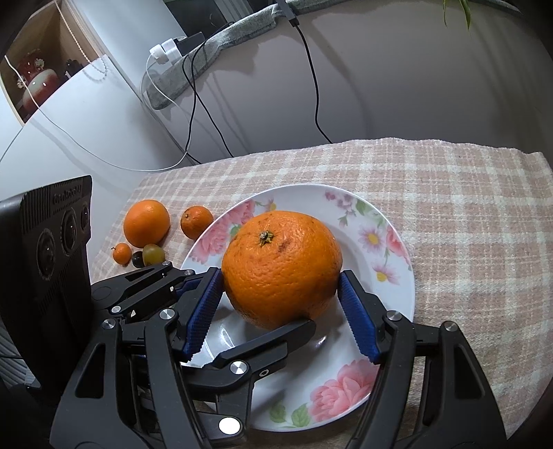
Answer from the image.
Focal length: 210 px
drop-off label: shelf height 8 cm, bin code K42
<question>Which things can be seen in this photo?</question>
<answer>A black gripper, a large orange citrus fruit, a floral plate, several smaller fruits, a checked cloth and some cables are in view.</answer>
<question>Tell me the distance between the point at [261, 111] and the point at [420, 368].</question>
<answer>0.465 metres</answer>
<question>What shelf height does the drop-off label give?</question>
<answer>8 cm</answer>
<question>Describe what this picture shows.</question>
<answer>A black gripper with blue-grey pads holds a large orange citrus fruit over a floral plate on a checked tablecloth, with smaller fruits nearby.</answer>
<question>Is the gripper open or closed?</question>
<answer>The gripper is partly open, with its jaws on either side of a large orange fruit.</answer>
